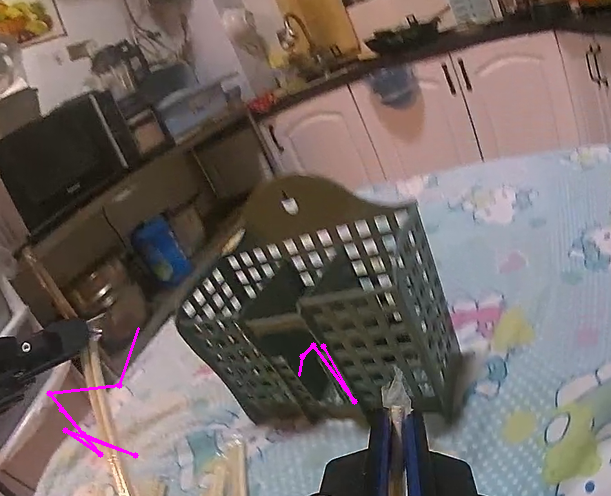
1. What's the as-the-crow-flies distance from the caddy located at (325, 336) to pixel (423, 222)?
29.8 centimeters
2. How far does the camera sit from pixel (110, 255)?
108.1 centimeters
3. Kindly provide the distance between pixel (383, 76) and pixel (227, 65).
85.0 centimeters
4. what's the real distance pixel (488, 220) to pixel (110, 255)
97.9 centimeters
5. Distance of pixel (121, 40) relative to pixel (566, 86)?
157.3 centimeters
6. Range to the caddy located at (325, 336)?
24.8 centimeters
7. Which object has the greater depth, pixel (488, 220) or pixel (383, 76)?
pixel (383, 76)
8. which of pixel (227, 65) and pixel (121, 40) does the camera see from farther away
pixel (227, 65)
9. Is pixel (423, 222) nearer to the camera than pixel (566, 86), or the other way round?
pixel (423, 222)
